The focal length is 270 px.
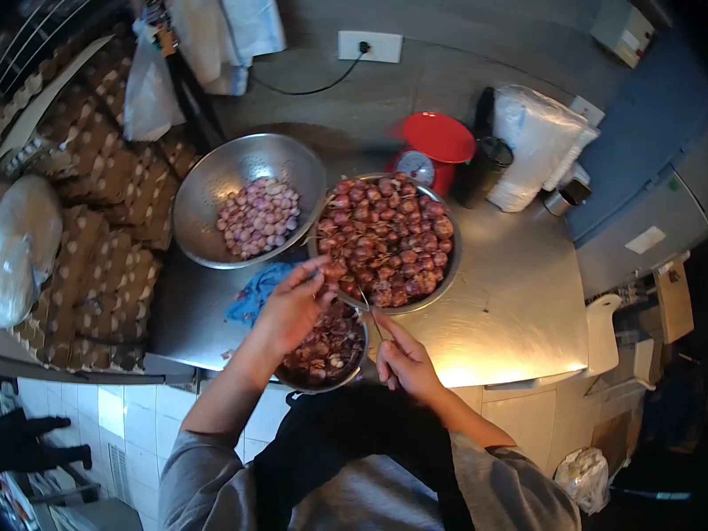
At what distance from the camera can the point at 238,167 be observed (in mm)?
587

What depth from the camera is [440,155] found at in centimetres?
54.3

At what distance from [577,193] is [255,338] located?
870 millimetres

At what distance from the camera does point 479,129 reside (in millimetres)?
585

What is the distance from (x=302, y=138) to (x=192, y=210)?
1.132 ft

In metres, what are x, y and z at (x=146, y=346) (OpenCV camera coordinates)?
(-0.480, 0.187, 0.475)

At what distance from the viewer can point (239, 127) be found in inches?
23.97

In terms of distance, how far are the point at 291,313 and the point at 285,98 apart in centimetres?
50.8

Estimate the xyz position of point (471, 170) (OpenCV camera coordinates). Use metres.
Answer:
(0.281, -0.226, 0.578)

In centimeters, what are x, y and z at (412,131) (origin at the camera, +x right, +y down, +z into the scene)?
(13.2, -29.4, 53.6)

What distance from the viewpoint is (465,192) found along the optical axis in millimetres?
628

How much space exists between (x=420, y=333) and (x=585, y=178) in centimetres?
63.9

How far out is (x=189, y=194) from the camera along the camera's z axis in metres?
0.517

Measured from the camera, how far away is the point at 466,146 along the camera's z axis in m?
0.537

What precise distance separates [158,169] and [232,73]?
0.929 feet

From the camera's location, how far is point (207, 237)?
55.1 cm

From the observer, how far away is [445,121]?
52.8 cm
